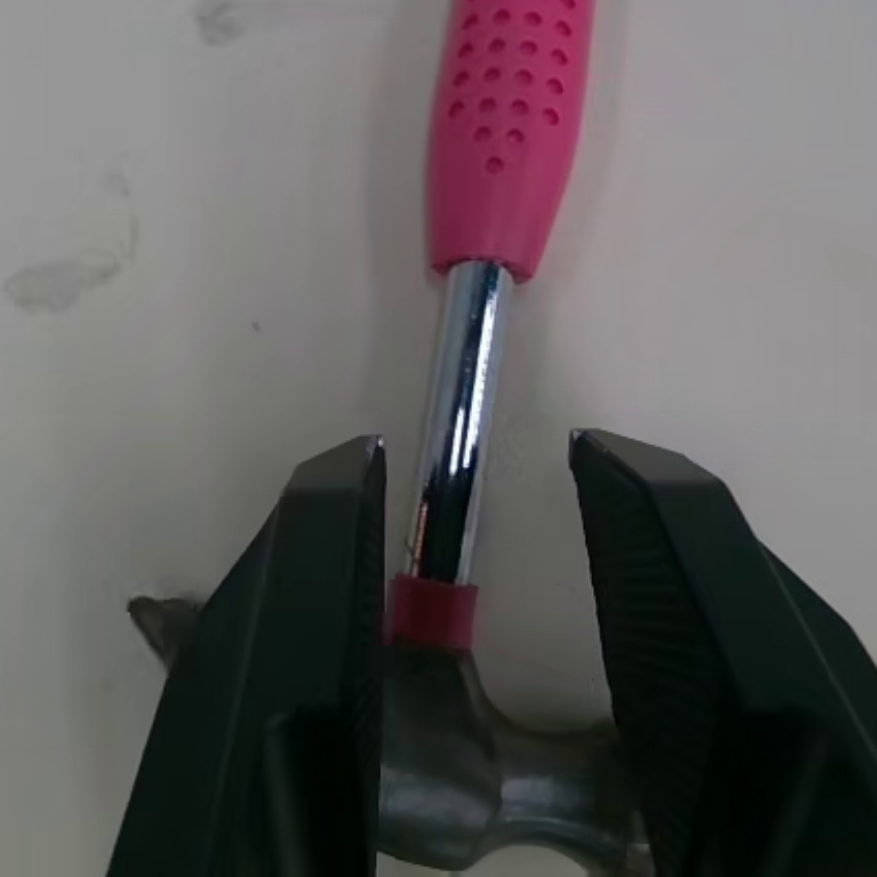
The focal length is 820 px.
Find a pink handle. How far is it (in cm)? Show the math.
Pixel: (507, 112)
Opposite edges: (444, 67), (583, 85)
Apparent size = √((583 - 444)² + (85 - 67)²) = 140 px
True size ≈ 2.0 cm
Distance from the camera = focal length · true size / apparent size = 820 · 2.0 / 140 = 11.7 cm
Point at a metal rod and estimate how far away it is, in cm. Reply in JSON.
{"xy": [451, 464], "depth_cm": 10.1}
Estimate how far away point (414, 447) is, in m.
0.116
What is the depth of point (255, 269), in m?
0.126
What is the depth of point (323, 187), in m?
0.128
